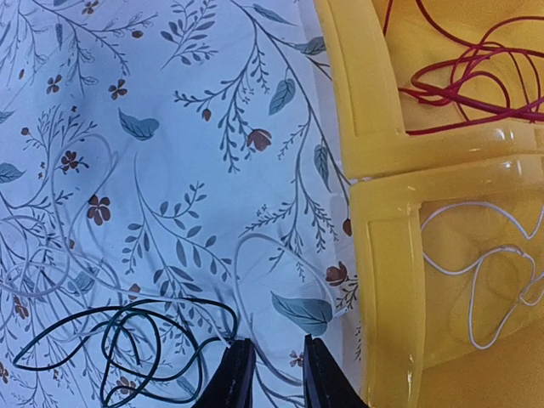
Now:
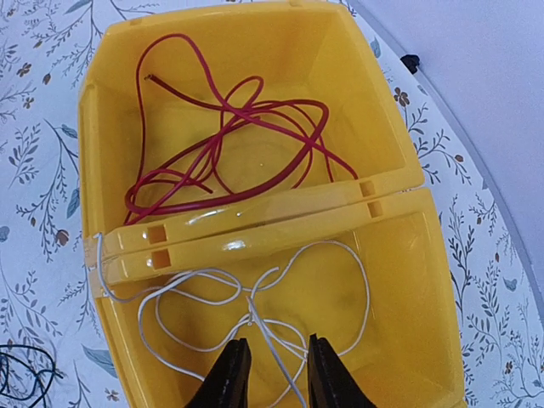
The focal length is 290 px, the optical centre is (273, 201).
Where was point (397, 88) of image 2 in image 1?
out of view
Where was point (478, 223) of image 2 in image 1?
out of view
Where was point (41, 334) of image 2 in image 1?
[199, 277]
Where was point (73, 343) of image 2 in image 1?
[257, 290]
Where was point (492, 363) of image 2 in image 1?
out of view
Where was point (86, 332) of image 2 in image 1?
[282, 275]
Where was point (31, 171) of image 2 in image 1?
[204, 50]
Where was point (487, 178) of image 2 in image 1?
out of view
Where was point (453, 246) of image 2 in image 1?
out of view
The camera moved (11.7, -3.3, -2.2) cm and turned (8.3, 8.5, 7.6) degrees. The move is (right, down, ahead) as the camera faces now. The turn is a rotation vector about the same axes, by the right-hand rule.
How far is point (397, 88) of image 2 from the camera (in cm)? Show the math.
In image 1: out of view, so can't triangulate
Depth by eye ≈ 23.6 cm
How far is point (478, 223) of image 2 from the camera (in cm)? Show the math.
In image 1: out of view, so can't triangulate
Depth by eye ≈ 22.2 cm
